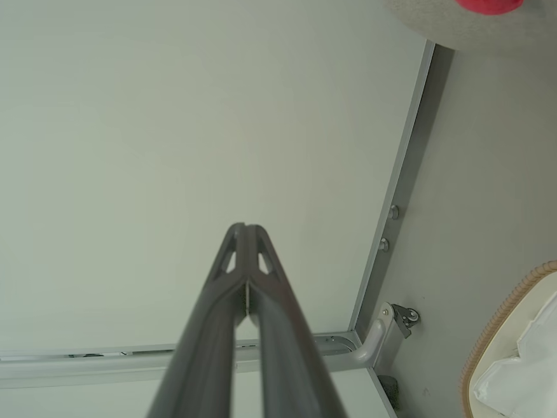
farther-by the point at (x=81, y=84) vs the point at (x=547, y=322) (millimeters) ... 131
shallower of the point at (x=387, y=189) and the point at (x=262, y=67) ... point at (x=262, y=67)
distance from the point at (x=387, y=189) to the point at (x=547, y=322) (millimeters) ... 416
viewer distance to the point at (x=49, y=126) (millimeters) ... 540
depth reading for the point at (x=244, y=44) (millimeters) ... 556
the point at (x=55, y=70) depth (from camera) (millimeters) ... 502
